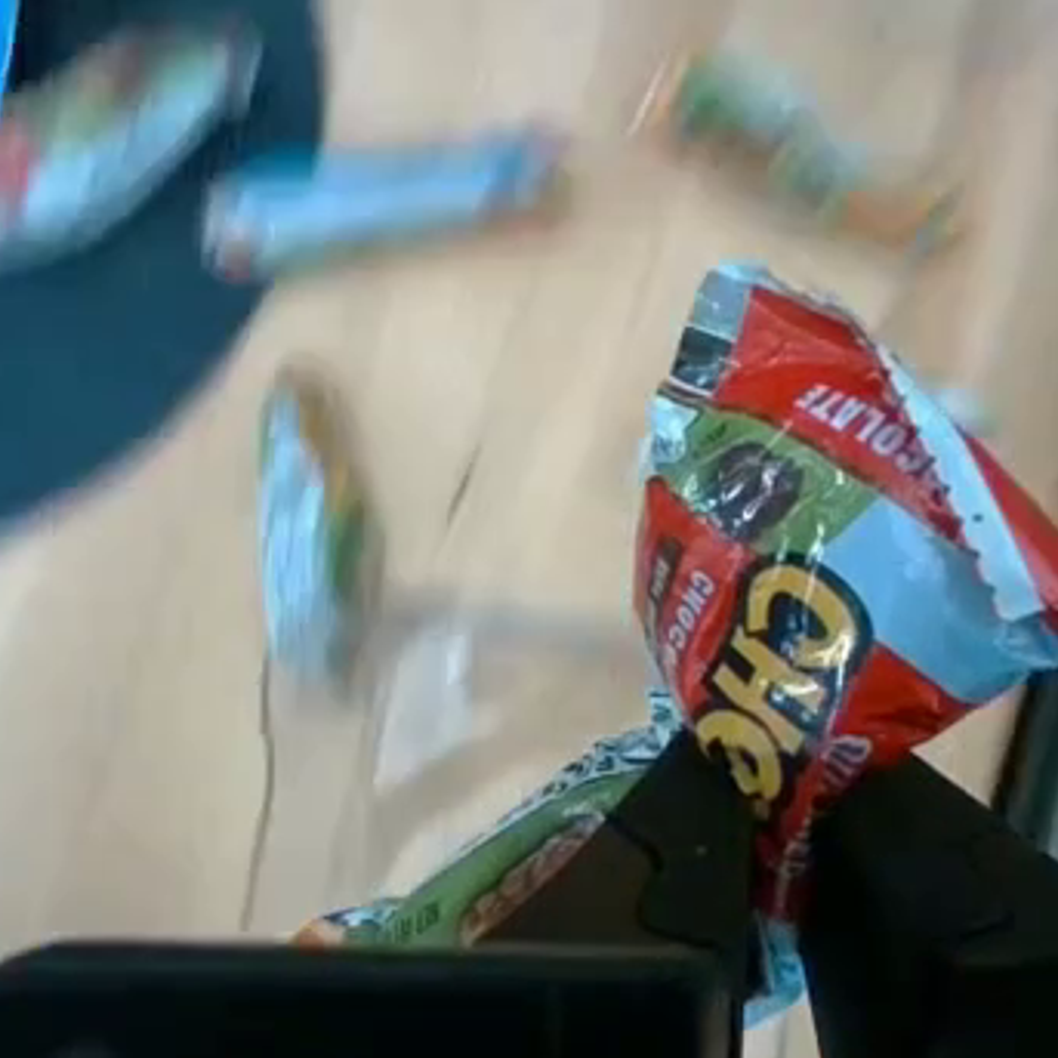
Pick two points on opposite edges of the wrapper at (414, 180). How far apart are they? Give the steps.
Actual size ≈ 14.0 cm
Opposite edges: (206, 232), (562, 145)
Apparent size = √((562 − 206)² + (232 − 145)²) = 366 px
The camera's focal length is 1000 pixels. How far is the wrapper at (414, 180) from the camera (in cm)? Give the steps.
Distance = focal length × actual size ÷ apparent size = 1000 × 14.0 ÷ 366 = 38.3 cm
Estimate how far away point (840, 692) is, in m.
0.078
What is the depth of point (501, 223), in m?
0.394
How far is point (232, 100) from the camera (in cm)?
38.0
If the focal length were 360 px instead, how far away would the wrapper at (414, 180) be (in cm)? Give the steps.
Distance = focal length × actual size ÷ apparent size = 360 × 14.0 ÷ 366 = 13.8 cm
